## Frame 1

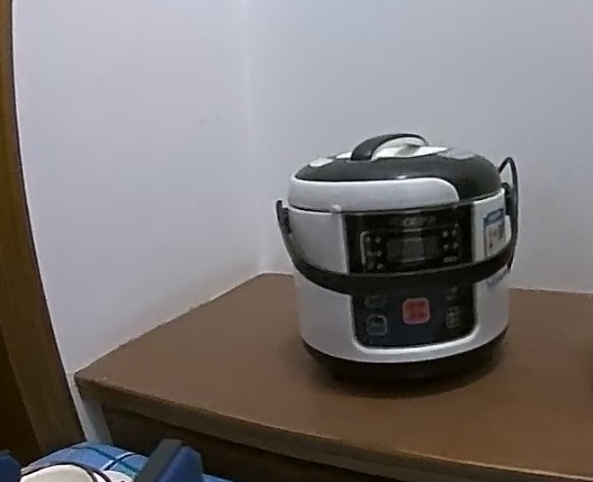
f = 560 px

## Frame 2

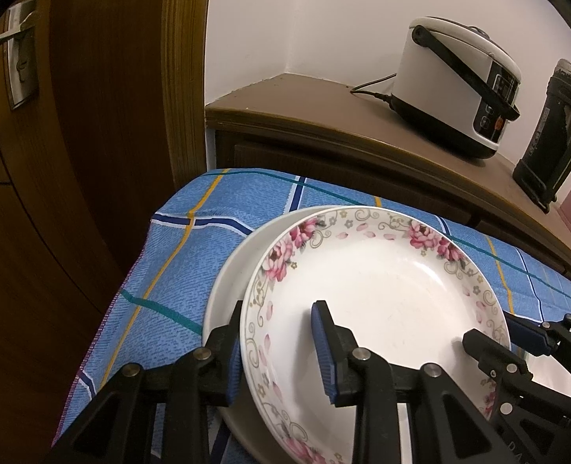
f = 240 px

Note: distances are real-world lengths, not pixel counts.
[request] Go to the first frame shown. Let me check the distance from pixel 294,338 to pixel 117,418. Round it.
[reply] 23 cm
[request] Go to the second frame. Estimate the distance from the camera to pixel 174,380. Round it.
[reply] 6 cm
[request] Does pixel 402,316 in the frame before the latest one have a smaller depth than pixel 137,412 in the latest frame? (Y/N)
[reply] N
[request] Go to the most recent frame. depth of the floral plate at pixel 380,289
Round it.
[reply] 14 cm
